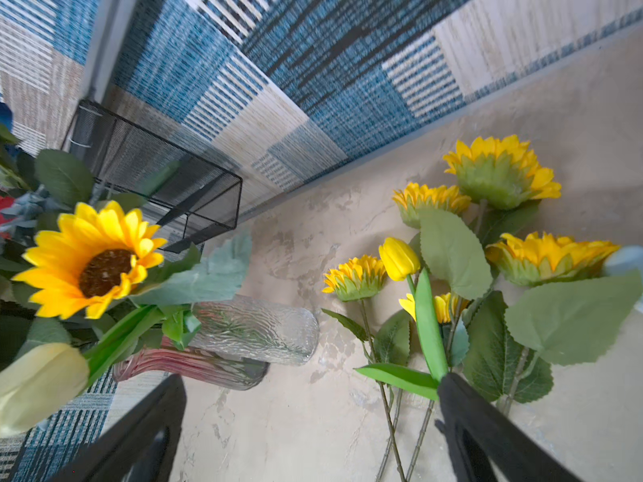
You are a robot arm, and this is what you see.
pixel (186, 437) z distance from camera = 587mm.
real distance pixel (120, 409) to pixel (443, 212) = 925mm.
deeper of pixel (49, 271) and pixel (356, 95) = Pixel (356, 95).
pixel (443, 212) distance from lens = 258mm.
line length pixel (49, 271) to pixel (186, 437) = 596mm.
